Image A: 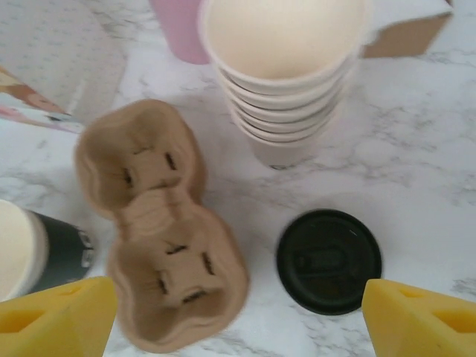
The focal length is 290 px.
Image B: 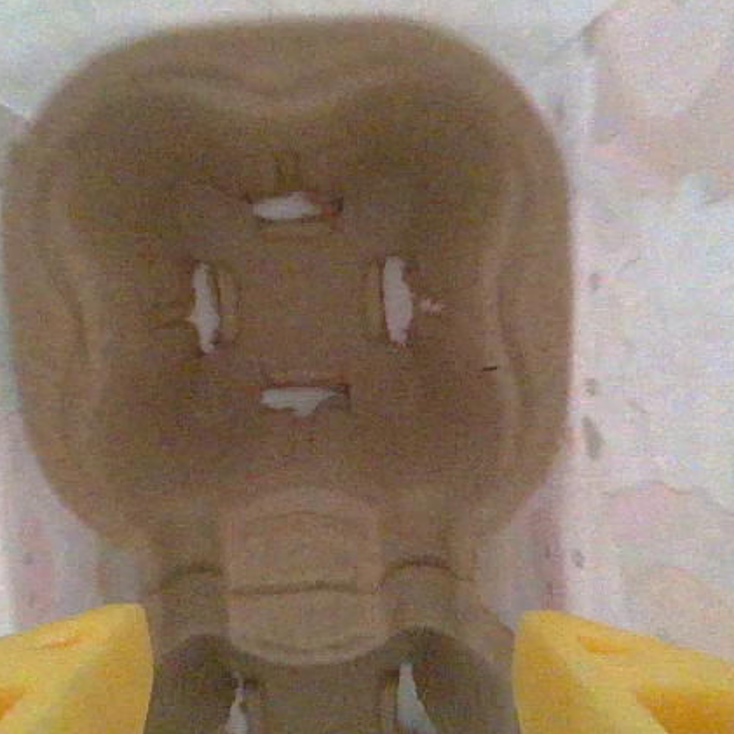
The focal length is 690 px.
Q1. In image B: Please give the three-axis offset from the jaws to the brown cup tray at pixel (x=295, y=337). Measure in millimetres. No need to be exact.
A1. left 10, up 5 and forward 93

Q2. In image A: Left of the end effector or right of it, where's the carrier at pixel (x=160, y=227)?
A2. left

